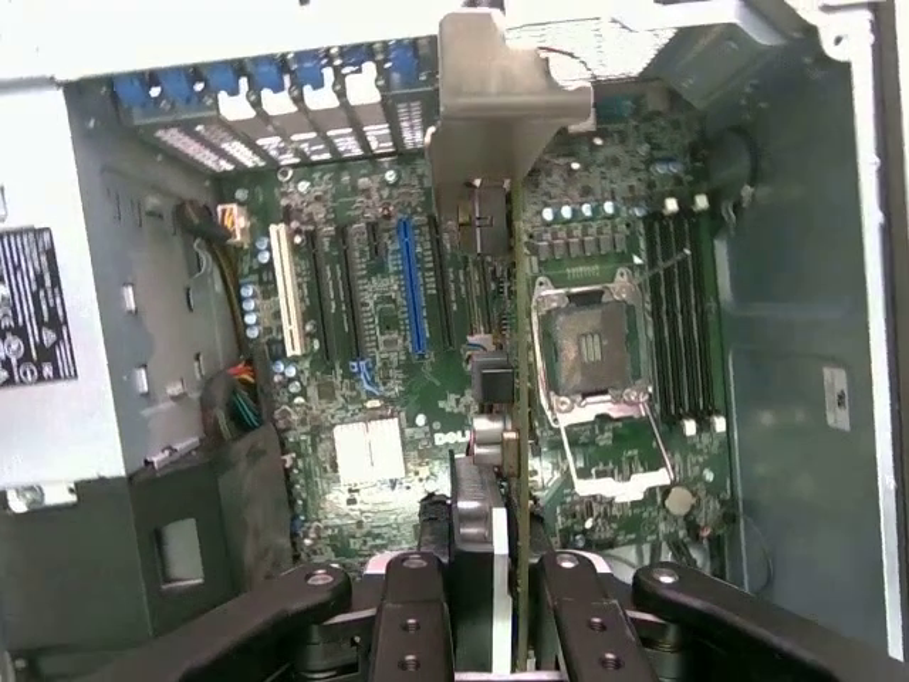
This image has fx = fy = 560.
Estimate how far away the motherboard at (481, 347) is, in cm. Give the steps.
Real size ≈ 30.9 cm
Endpoints: (257, 374), (715, 320)
Size in pixels = √((715 − 257)² + (374 − 320)²) = 461 px
Distance = focal length × real size / size in pixels = 560 × 30.9 / 461 = 37.5 cm
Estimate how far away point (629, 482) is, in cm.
33.8
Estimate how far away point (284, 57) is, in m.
0.25
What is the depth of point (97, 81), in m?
0.24
